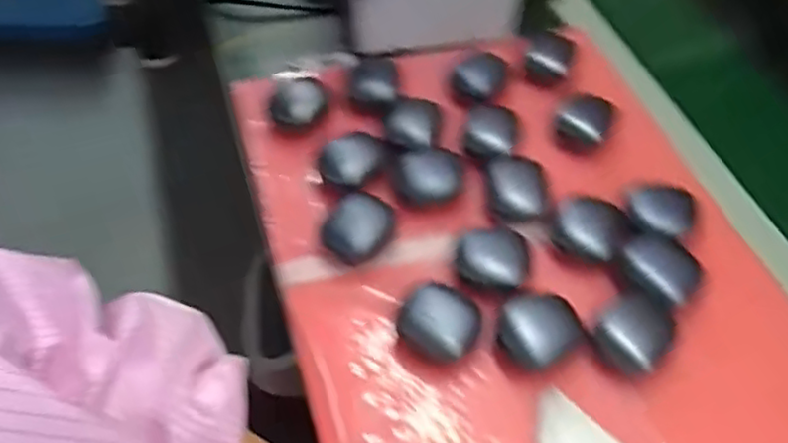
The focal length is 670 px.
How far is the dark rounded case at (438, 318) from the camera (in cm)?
44.5
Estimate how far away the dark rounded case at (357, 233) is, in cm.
49.2
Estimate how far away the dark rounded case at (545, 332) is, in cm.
44.7
